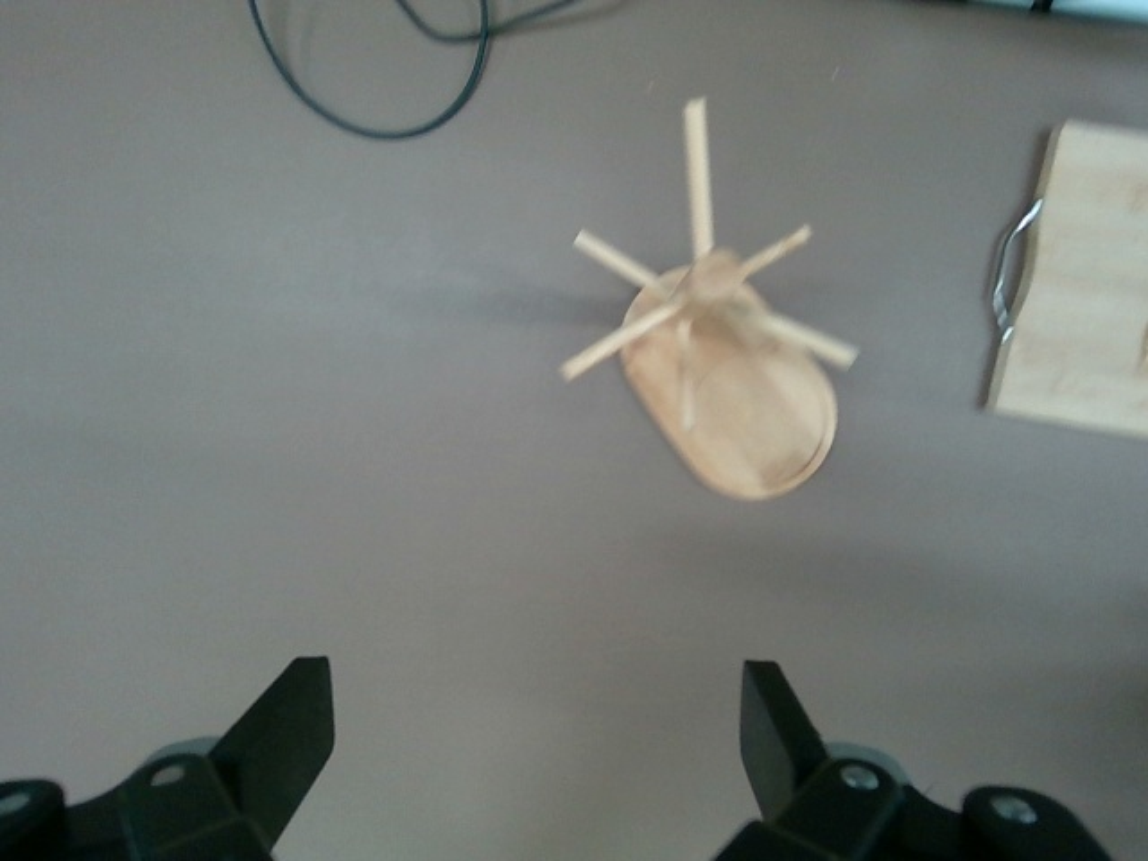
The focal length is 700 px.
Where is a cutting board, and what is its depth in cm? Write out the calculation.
Pixel: (1069, 368)
Opposite edges: (1066, 423), (1116, 128)
Apparent size = √((1116 − 1066)² + (423 − 128)²) = 299 px
True size ≈ 24.3 cm
Distance = focal length × true size ÷ apparent size = 700 × 24.3 ÷ 299 = 56.9 cm
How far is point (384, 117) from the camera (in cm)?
60.6
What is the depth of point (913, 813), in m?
0.102
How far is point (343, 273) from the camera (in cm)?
62.3
